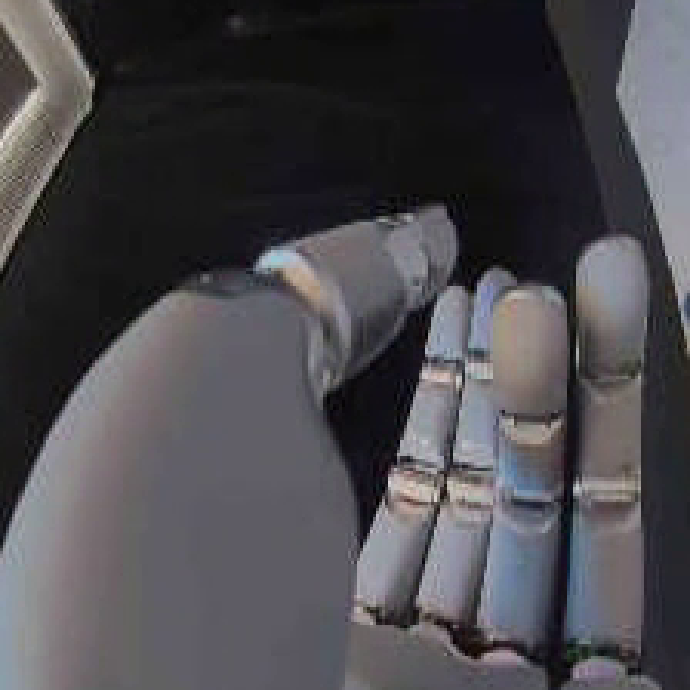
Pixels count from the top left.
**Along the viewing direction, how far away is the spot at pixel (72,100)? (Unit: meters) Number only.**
1.278

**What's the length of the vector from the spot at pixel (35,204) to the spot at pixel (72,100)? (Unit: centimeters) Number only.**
37.3

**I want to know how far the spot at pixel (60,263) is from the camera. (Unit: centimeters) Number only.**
97.1

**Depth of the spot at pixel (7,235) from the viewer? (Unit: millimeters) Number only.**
1076

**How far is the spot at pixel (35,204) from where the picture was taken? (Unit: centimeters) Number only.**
116.0

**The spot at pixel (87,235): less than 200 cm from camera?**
Yes

